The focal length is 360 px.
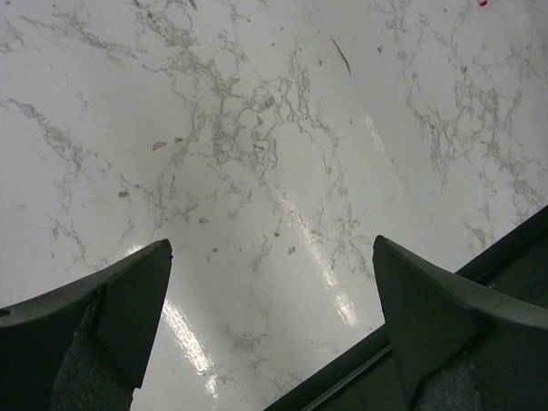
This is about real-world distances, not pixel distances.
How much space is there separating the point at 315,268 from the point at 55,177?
0.289 metres

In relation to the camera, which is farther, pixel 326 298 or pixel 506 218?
pixel 506 218

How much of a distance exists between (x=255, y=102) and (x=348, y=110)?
0.380 ft

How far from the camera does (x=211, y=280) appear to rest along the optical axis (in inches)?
14.98

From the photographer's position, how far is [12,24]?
1.105 feet

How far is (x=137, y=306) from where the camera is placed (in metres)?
0.112

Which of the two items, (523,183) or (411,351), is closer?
(411,351)

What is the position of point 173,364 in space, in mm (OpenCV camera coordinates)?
(-105, 166, 369)

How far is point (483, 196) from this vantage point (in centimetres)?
47.6

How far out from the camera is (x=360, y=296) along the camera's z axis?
0.426 m

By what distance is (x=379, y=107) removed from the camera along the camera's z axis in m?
0.437

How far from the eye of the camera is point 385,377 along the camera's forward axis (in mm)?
430

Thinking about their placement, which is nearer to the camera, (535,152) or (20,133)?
(20,133)

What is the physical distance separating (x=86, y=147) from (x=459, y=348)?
1.204ft

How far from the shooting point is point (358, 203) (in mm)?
427

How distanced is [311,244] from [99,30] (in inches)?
12.60

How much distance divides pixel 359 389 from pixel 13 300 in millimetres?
384

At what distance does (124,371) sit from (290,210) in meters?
0.311

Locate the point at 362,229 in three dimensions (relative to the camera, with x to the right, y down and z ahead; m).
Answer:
(0.107, 0.029, 0.428)

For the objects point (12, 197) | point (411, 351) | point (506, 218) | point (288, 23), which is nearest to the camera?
point (411, 351)

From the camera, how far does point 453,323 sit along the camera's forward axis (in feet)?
0.271

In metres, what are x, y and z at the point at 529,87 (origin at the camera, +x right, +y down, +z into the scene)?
(0.367, -0.170, 0.501)

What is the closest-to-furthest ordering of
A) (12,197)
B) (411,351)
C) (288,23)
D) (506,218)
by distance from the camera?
(411,351) < (12,197) < (288,23) < (506,218)
